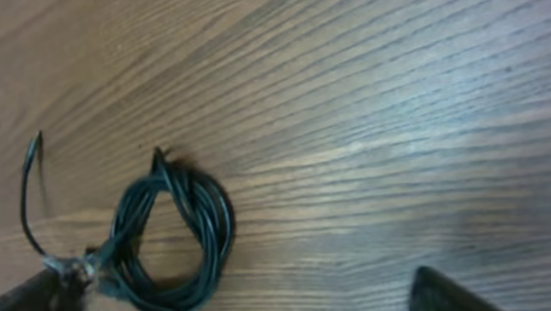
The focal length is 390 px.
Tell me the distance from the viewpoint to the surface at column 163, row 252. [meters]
0.325 meters
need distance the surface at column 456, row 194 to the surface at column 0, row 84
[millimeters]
464 millimeters
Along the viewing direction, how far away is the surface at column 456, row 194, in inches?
9.1 inches
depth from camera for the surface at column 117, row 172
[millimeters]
344 millimeters
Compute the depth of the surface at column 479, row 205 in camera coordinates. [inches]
8.9 inches
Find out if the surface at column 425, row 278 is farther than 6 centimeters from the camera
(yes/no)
yes
